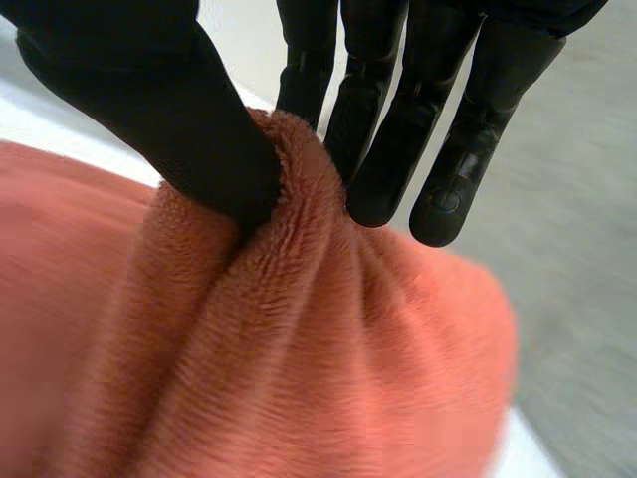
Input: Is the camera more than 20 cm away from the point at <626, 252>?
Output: yes
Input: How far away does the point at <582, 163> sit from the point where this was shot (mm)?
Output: About 532 mm.
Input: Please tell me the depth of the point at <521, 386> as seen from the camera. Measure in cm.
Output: I'd estimate 53.3 cm.
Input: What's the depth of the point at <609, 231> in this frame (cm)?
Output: Depth: 50.4 cm.
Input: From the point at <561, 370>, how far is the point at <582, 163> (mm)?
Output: It comes to 280 mm.
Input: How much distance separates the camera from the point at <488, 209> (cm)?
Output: Depth: 59.5 cm.
